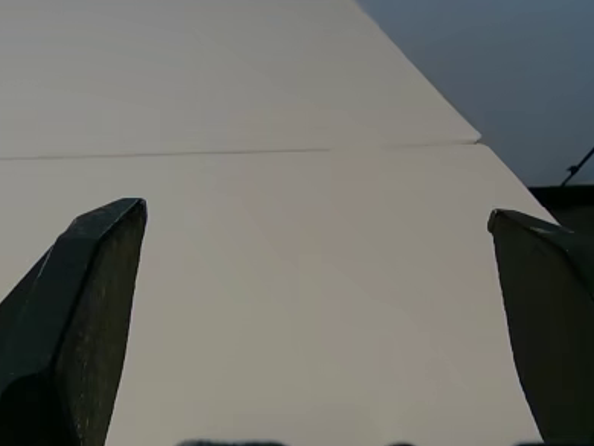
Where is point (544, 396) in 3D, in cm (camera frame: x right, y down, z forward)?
(4.1, 2.9, 10.3)

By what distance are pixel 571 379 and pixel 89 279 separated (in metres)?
0.075

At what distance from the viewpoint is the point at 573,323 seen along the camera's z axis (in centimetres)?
9.6

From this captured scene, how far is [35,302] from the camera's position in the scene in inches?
3.21

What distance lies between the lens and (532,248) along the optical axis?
0.110m

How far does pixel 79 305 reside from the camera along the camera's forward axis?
0.273 feet

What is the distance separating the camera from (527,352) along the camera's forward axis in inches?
4.33

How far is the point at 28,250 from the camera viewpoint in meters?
0.324

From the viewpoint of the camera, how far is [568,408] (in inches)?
3.77

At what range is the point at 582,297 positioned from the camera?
9.4 centimetres

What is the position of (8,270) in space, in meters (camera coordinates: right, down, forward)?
(-0.152, 0.025, 0.310)

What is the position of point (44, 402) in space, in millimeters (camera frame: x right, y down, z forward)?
(-31, 22, 73)

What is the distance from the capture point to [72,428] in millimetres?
78
